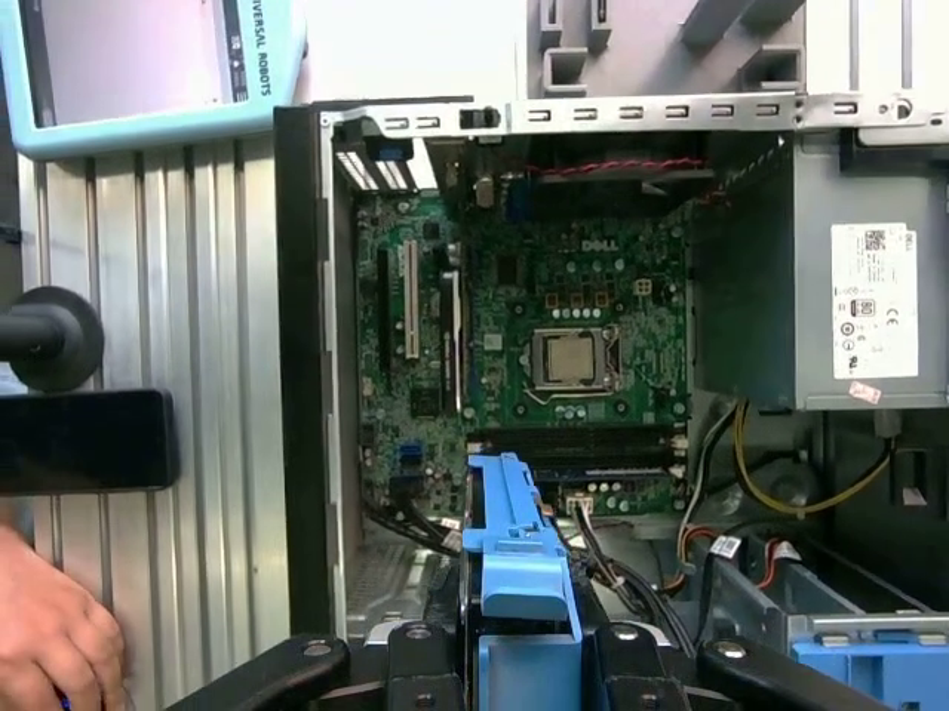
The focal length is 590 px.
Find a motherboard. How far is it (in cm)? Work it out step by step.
Pixel: (525, 336)
Endpoints: (361, 354), (685, 354)
Apparent size = 685 - 361 = 324 px
Real size ~ 24.2 cm
Distance = focal length * real size / apparent size = 590 * 24.2 / 324 = 44.1 cm
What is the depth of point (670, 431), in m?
0.430
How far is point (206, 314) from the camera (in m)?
0.458
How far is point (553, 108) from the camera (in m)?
0.279
